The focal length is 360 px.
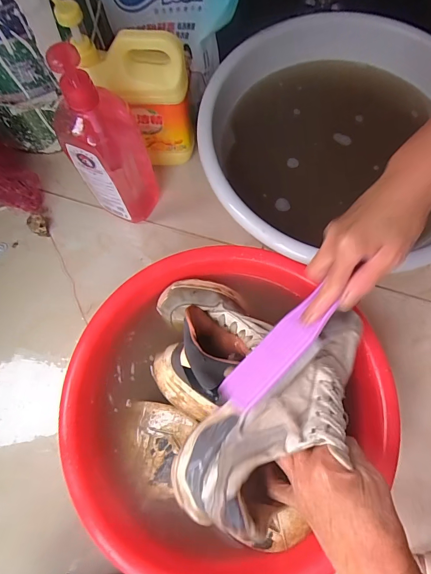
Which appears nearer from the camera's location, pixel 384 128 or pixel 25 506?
pixel 25 506

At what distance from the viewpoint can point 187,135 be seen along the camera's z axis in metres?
0.558

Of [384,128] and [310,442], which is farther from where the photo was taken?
[384,128]

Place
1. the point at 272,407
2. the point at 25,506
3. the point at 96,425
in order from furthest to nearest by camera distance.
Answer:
1. the point at 25,506
2. the point at 96,425
3. the point at 272,407

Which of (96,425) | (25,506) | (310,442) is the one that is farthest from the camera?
(25,506)

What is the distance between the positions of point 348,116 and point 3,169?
21.20 inches

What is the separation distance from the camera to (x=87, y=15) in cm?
50.9

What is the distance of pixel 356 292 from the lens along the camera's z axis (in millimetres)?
325

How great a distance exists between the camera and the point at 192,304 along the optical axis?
0.455 metres

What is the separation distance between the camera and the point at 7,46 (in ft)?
1.474

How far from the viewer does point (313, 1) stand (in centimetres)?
59.8

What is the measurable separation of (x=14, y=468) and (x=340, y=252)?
51.6cm

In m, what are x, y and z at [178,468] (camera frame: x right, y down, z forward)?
(-0.034, 0.165, 0.326)

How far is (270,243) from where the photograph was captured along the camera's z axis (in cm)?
44.1

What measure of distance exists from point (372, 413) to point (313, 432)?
5.58 inches

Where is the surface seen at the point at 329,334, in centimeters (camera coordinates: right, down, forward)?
(11.8, 4.9, 37.2)

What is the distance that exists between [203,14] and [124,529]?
622 mm

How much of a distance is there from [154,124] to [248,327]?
329 mm

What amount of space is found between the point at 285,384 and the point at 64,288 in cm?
39.4

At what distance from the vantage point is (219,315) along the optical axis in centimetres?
46.6

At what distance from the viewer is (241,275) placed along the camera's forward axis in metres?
0.477

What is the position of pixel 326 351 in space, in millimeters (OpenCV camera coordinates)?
(113, 65, 365)

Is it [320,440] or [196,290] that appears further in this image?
[196,290]
